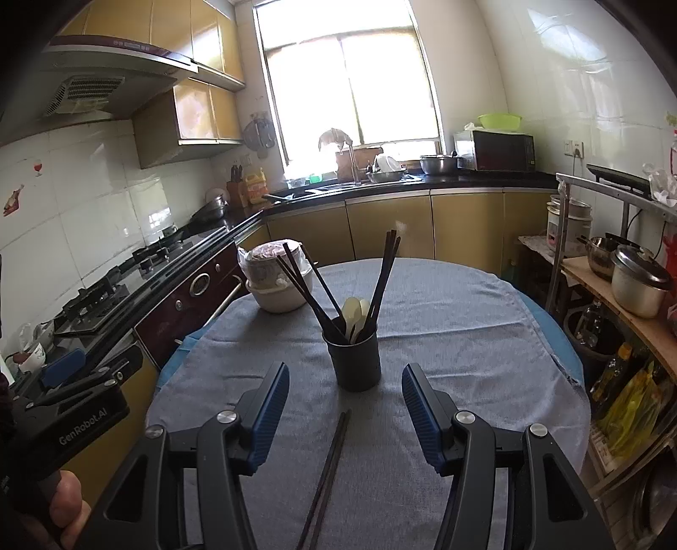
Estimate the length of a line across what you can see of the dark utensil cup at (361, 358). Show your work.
Actual span ≈ 7.0 cm
Opposite edges: (332, 362), (379, 357)
Span in the image = √((379 − 332)² + (362 − 357)²) = 47 px
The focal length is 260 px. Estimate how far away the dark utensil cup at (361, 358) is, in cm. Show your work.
Distance from the camera = focal length × actual span / span in the image = 260 × 7.0 / 47 = 38.7 cm
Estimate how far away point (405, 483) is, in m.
0.250
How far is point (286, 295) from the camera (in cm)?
60.9
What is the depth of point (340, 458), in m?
0.299
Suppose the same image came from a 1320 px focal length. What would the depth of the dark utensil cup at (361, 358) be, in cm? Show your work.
Distance from the camera = focal length × actual span / span in the image = 1320 × 7.0 / 47 = 196.6 cm
